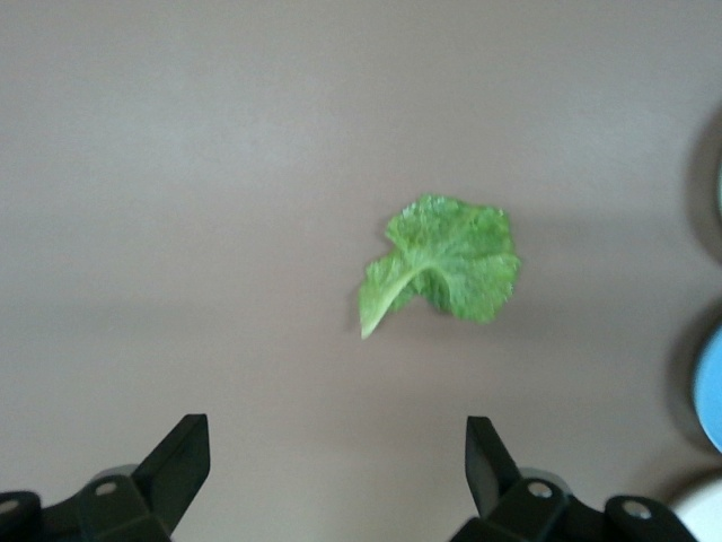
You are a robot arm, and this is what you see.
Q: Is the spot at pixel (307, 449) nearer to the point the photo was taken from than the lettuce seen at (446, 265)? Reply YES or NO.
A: NO.
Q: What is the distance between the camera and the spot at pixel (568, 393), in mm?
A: 453 mm.
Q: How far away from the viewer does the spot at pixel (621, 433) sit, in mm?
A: 461 mm.
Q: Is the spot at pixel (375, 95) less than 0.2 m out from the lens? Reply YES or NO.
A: NO.
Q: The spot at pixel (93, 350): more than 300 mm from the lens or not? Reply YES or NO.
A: YES.
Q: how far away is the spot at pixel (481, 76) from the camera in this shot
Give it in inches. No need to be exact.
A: 15 in.
